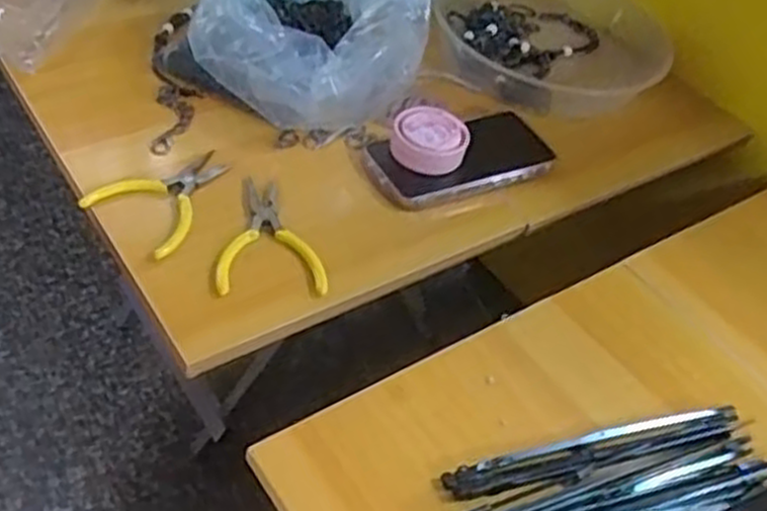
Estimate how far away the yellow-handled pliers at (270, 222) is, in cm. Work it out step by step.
Opposite edges: (245, 179), (325, 294)
Physical size parallel to the image plane ~ 10.2 cm
Size in pixels = sqrt((325 - 245)**2 + (294 - 179)**2) = 140 px
Focal length ~ 800 px
Depth = focal length * physical size / size in pixels = 800 * 10.2 / 140 = 58.3 cm
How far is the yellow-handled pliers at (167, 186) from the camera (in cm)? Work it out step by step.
Opposite edges: (224, 165), (156, 260)
Physical size parallel to the image plane ~ 8.8 cm
Size in pixels = sqrt((224 - 156)**2 + (260 - 165)**2) = 117 px
Depth = focal length * physical size / size in pixels = 800 * 8.8 / 117 = 60.2 cm
